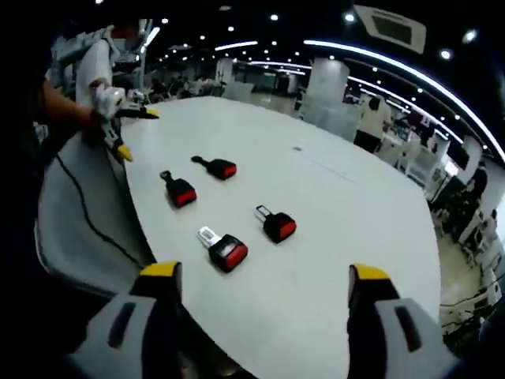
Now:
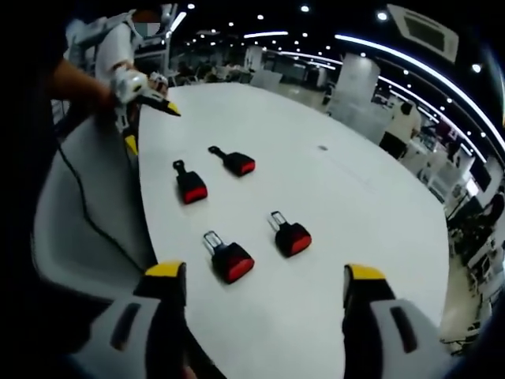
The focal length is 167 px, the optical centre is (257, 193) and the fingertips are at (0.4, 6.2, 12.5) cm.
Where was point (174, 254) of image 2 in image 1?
[171, 252]
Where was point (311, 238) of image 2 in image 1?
[295, 224]
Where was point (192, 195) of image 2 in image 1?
[182, 199]
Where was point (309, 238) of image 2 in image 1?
[294, 224]
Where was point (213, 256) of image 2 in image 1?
[209, 247]
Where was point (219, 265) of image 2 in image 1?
[215, 255]
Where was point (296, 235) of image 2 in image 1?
[282, 223]
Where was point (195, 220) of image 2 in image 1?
[187, 220]
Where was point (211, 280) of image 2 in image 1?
[209, 270]
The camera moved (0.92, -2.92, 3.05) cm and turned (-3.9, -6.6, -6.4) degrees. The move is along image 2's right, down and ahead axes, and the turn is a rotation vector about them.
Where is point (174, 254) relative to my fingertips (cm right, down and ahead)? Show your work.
Same point in image 1: (171, 252)
Lens distortion: too large to triangulate
Depth ≈ 21.8 cm
Right of the camera ≈ -12.5 cm
Down from the camera ≈ 9.3 cm
From the fingertips = (right, down, depth) - fingertips = (-12.5, 9.3, 21.8) - (0.4, 6.2, 12.5) = (-12.9, 3.1, 9.3) cm
Would the fingertips close on that exact spot? no
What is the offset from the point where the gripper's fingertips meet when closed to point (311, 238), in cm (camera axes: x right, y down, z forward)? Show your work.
Same point in image 1: (295, 224)
Lens distortion: too large to triangulate
Depth ≈ 25.5 cm
Right of the camera ≈ 8.7 cm
Down from the camera ≈ 7.4 cm
From the fingertips = (right, down, depth) - fingertips = (8.7, 7.4, 25.5) - (0.4, 6.2, 12.5) = (8.3, 1.2, 13.0) cm
Would the fingertips close on that exact spot? no
